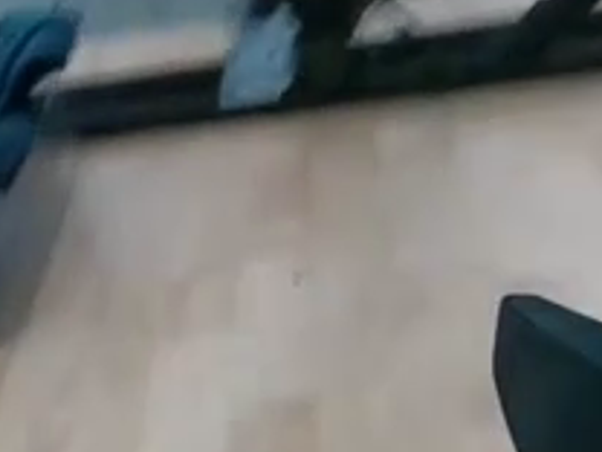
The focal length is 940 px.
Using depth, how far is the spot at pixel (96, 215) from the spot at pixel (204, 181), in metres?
0.083
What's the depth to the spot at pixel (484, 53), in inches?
28.8
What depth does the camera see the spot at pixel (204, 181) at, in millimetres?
693
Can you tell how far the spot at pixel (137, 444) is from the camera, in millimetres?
509
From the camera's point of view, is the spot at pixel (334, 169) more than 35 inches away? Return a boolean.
false
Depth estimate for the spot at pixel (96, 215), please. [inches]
26.6
